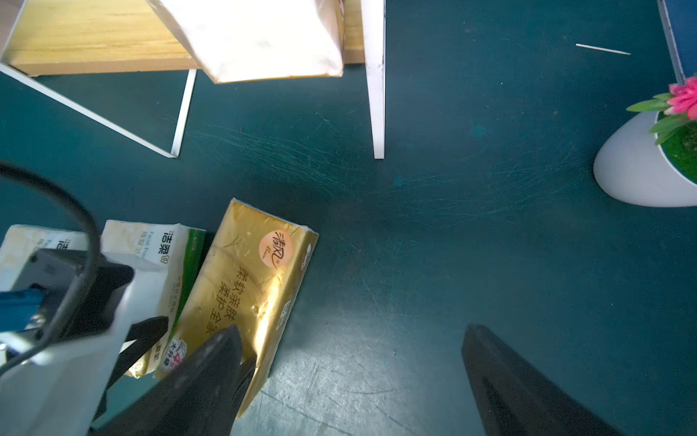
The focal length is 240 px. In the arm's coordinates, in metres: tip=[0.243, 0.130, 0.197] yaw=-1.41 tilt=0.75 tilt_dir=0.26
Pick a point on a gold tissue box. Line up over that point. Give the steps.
Gold tissue box: at (257, 258)
Where the gripper would land: (364, 307)
Gap right in the image ≈ -0.096 m
Gap up in the image ≈ 0.045 m
Image right, in the arm's axes = (cos(yaw), sin(yaw)) = (cos(-1.41), sin(-1.41)) = (0.160, -0.987)
Image up, in the arm's axes = (-sin(yaw), cos(yaw)) = (0.987, 0.160)
Move = gap right · image right + gap up · image up = -0.096 · (0.160, -0.987) + 0.045 · (0.987, 0.160) = (0.029, 0.102) m
Target = tip + move = (0.243, 0.130) + (0.029, 0.102) = (0.272, 0.232) m
Length of the move = √(0.029² + 0.102²) = 0.106 m
Lined up to begin with (within 0.02 m)? 0.106 ≥ 0.02, so no
